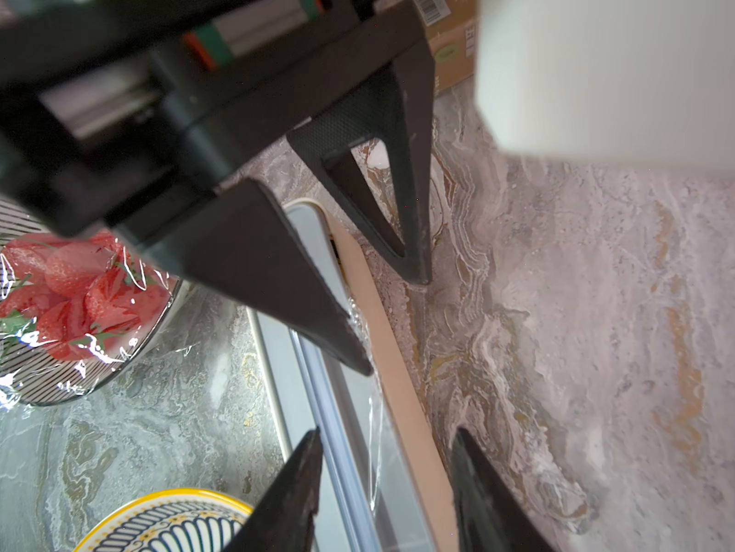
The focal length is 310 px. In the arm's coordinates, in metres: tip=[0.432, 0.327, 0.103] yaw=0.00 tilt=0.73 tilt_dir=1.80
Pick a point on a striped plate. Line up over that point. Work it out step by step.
Striped plate: at (37, 380)
Going straight down, the gripper lands at: (398, 427)
Error right in the picture ≈ -0.234 m
Error up in the picture ≈ 0.008 m
Picture right, in the arm's axes = (cos(yaw), sin(yaw)) = (cos(0.00), sin(0.00)) = (1.000, 0.000)
Picture up, in the arm's axes = (-sin(yaw), cos(yaw)) = (0.000, 1.000)
Move = error right · picture right + error up · picture up = -0.234 · (1.000, 0.000) + 0.008 · (0.000, 1.000) = (-0.234, 0.008) m
Goal = tip + move = (0.432, 0.327) + (-0.234, 0.008) = (0.198, 0.335) m
Length of the move = √((-0.234)² + 0.008²) = 0.234 m
Lined up before moving (within 0.02 m)? 0.234 ≥ 0.02, so no
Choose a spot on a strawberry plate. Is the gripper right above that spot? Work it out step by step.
Strawberry plate: at (68, 305)
Going straight down, the gripper lands at: (398, 427)
Error right in the picture ≈ -0.216 m
Error up in the picture ≈ 0.051 m
Picture right, in the arm's axes = (cos(yaw), sin(yaw)) = (cos(0.00), sin(0.00)) = (1.000, 0.000)
Picture up, in the arm's axes = (-sin(yaw), cos(yaw)) = (0.000, 1.000)
Move = error right · picture right + error up · picture up = -0.216 · (1.000, 0.000) + 0.051 · (0.000, 1.000) = (-0.216, 0.051) m
Goal = tip + move = (0.432, 0.327) + (-0.216, 0.051) = (0.216, 0.378) m
Length of the move = √((-0.216)² + 0.051²) = 0.222 m
Lined up (within 0.02 m)? 0.222 ≥ 0.02, so no
